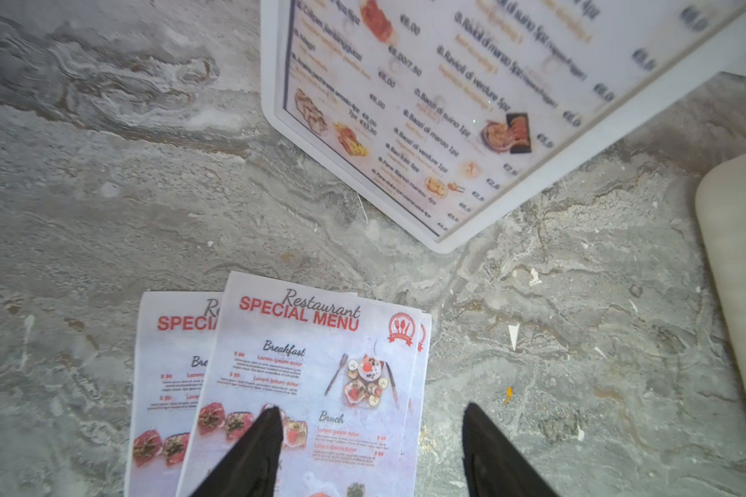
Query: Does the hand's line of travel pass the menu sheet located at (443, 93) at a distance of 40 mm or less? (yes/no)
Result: No.
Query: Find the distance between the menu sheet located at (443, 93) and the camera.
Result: 126 mm.
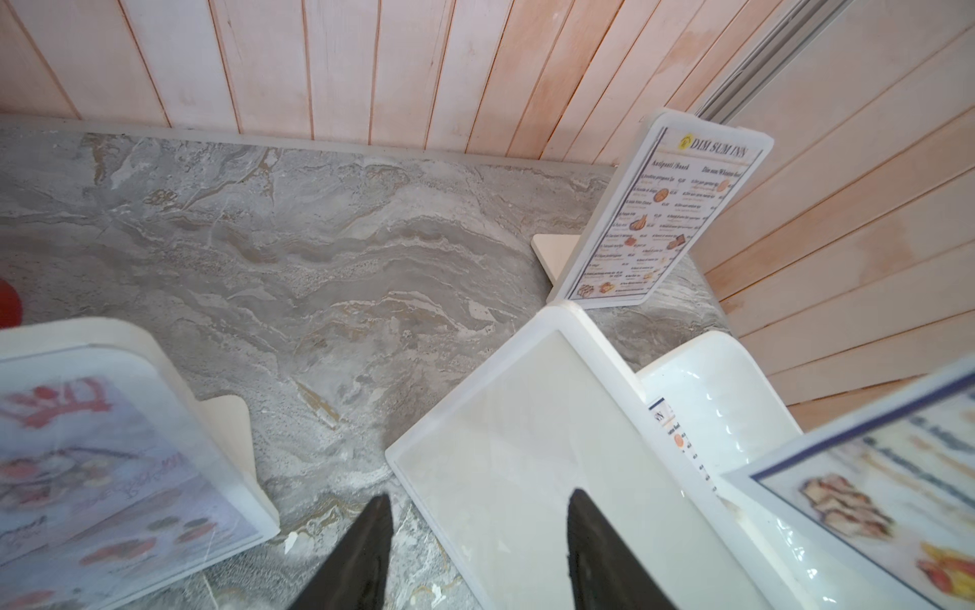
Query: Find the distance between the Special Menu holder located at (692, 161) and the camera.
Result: 307 mm.
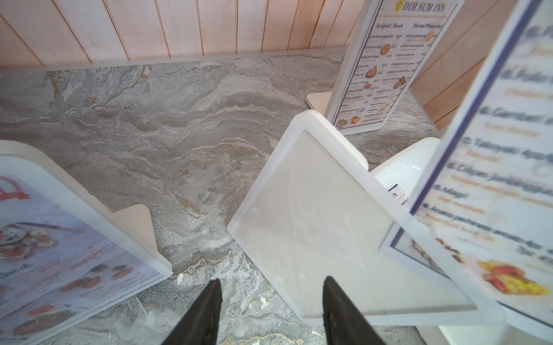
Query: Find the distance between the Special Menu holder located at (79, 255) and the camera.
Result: 143 mm.
